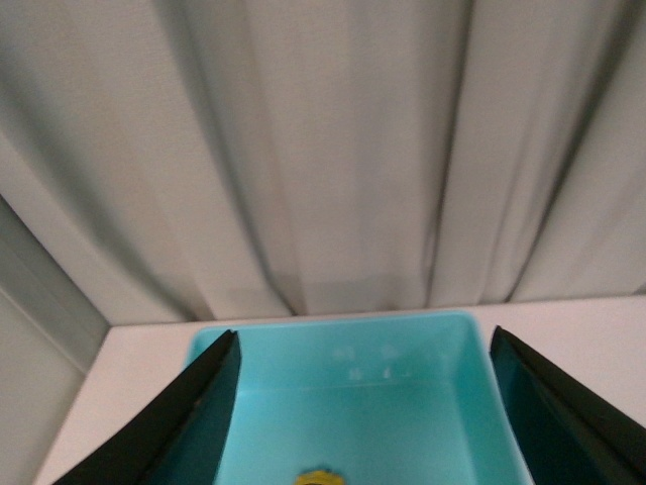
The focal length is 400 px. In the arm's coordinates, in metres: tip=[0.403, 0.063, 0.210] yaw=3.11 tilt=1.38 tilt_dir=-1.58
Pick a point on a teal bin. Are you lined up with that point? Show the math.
Teal bin: at (385, 399)
Going straight down, the gripper lands: below the picture
Error right in the picture ≈ 0.019 m
Error up in the picture ≈ 0.132 m
Picture right, in the arm's axes = (cos(yaw), sin(yaw)) = (cos(3.11), sin(3.11)) = (-1.000, 0.032)
Picture up, in the arm's axes = (-sin(yaw), cos(yaw)) = (-0.032, -1.000)
Move = error right × picture right + error up × picture up = 0.019 × (-1.000, 0.032) + 0.132 × (-0.032, -1.000) = (-0.023, -0.131) m
Goal = tip + move = (0.403, 0.063) + (-0.023, -0.131) = (0.380, -0.068) m
Distance to move = √((-0.023)² + (-0.131)²) = 0.133 m
Lined up (within 0.02 m)? 0.133 ≥ 0.02, so no
